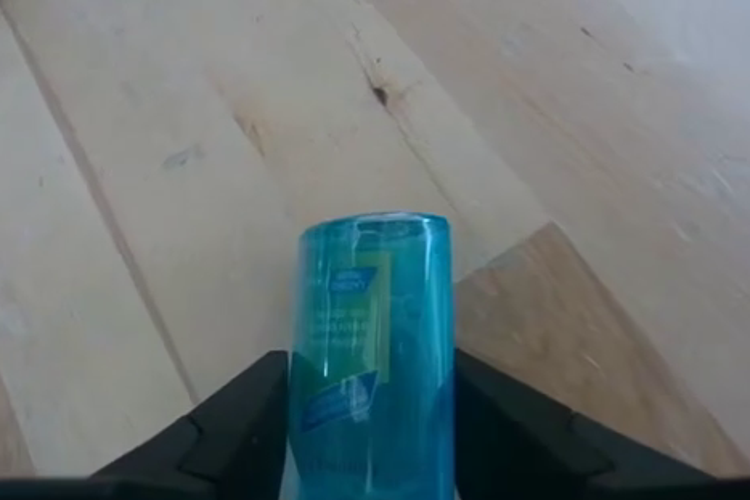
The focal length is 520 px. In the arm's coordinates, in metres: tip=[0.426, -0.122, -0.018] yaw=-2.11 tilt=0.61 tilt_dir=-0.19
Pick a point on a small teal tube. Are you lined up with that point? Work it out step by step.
Small teal tube: pixel (370, 354)
Spot straight below the gripper: (369, 368)
Gap right in the image ≈ 0.004 m
Gap up in the image ≈ 0.001 m
Image right, in the arm's axes = (cos(yaw), sin(yaw)) = (cos(-2.11), sin(-2.11)) = (-0.513, -0.858)
Image up, in the arm's axes = (-sin(yaw), cos(yaw)) = (0.858, -0.513)
Move = gap right · image right + gap up · image up = 0.004 · (-0.513, -0.858) + 0.001 · (0.858, -0.513) = (-0.001, -0.004) m
Target = tip + move = (0.426, -0.122) + (-0.001, -0.004) = (0.425, -0.126) m
Length of the move = √((-0.001)² + (-0.004)²) = 0.004 m
Lined up (within 0.02 m)? 0.004 < 0.02, so yes
